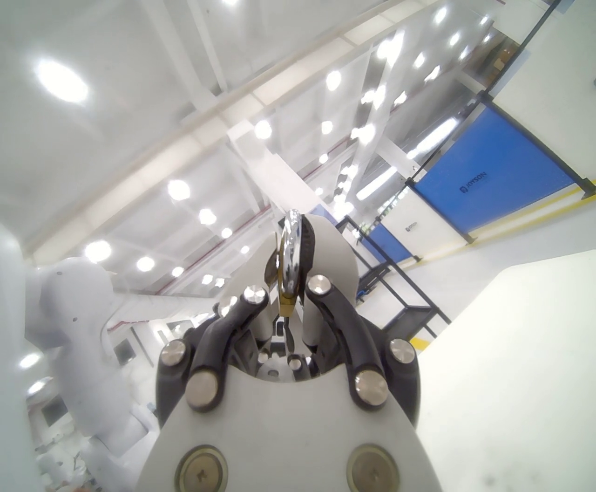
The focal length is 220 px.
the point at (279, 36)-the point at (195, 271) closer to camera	point at (279, 36)
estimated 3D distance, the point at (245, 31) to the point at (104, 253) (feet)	12.8
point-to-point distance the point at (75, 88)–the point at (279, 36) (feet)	8.3
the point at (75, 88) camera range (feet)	6.8
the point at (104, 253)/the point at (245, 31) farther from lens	point at (104, 253)
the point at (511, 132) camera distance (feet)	5.4
